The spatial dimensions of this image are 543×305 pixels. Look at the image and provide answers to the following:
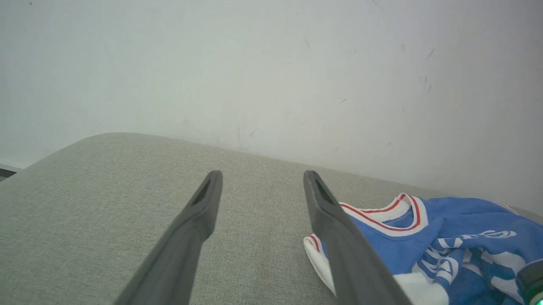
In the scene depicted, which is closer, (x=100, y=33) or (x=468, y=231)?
(x=468, y=231)

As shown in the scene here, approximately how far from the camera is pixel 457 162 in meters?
0.546

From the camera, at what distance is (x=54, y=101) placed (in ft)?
1.792

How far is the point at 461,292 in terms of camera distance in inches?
7.78

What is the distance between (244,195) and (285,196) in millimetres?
61

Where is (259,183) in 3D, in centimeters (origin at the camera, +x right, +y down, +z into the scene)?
(-1.5, 5.5, 32.8)

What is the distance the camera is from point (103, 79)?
0.513 m

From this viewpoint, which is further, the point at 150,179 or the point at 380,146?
the point at 380,146

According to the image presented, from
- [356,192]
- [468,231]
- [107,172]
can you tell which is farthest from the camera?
[356,192]

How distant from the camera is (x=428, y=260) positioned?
0.228 meters

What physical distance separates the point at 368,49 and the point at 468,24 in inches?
8.02

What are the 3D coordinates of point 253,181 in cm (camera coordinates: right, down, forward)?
(-2.5, 5.2, 33.0)

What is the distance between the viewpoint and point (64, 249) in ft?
0.623

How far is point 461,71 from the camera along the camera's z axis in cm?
44.2

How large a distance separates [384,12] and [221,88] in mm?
384

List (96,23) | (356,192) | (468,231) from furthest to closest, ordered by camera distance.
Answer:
1. (96,23)
2. (356,192)
3. (468,231)

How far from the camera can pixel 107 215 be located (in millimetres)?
229

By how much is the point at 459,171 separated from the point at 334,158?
35.0cm

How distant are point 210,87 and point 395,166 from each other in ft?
1.742

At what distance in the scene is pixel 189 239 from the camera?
0.070 metres

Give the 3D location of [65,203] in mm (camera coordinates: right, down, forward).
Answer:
(-239, 64, 238)

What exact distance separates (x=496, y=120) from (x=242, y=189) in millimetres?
641

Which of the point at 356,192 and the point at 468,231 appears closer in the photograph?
the point at 468,231
